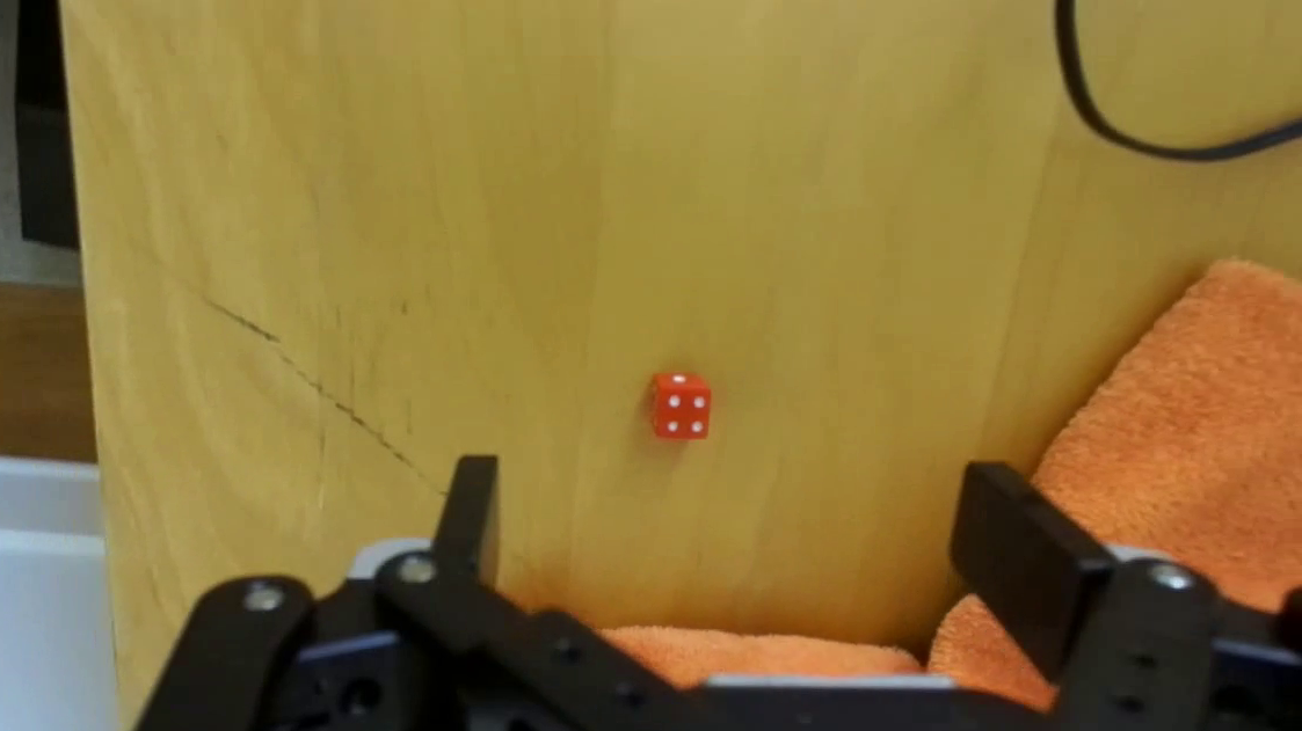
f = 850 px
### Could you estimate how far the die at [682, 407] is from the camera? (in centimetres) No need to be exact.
The distance from the camera to the die at [682, 407] is 25 cm.

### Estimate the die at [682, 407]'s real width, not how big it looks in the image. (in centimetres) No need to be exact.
To grasp the die at [682, 407], the gripper must open about 2 cm.

